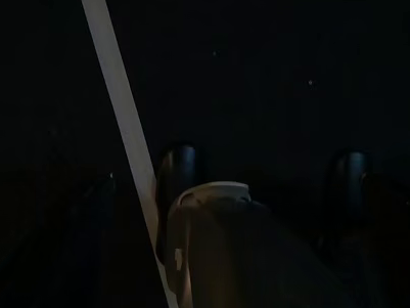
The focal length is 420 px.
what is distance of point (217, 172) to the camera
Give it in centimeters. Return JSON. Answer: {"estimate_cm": 62.1}
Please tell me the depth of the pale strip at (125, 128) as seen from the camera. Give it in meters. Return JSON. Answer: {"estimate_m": 0.600}
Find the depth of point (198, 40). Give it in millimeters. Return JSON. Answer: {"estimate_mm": 591}
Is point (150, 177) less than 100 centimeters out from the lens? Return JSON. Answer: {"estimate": true}
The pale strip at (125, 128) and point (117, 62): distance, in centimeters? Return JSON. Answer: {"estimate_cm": 9.4}
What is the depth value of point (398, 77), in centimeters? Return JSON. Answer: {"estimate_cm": 62.4}
